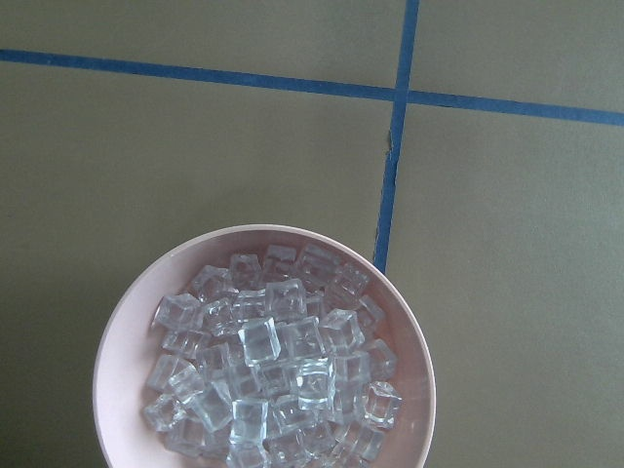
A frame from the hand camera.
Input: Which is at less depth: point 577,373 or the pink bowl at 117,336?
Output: the pink bowl at 117,336
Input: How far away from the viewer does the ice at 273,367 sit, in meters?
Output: 0.302 meters
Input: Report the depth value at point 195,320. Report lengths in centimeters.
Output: 31.6 centimeters
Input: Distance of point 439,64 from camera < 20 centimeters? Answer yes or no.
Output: no
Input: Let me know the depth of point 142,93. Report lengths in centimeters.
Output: 36.9 centimeters
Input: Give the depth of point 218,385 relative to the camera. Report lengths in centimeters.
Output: 30.4 centimeters
